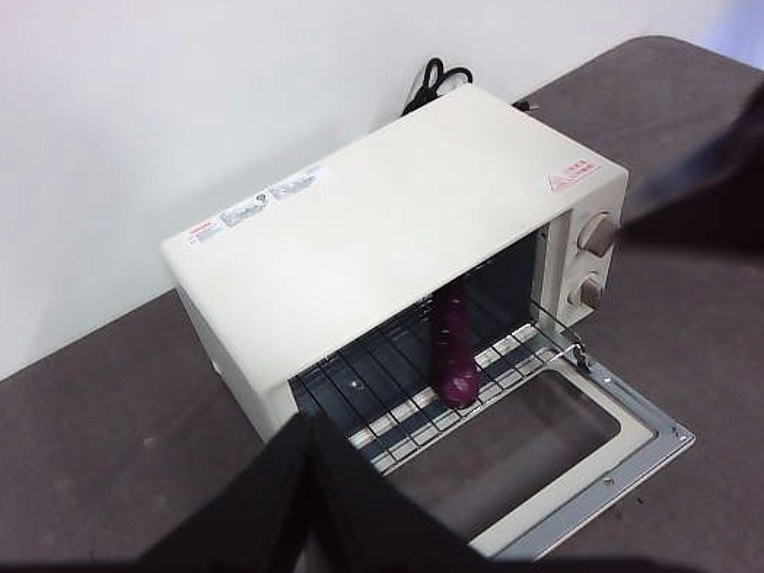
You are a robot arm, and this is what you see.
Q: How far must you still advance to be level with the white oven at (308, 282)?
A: approx. 15.4 in
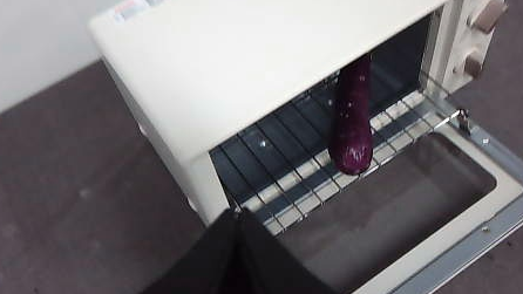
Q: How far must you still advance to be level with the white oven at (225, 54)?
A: approx. 13.7 in
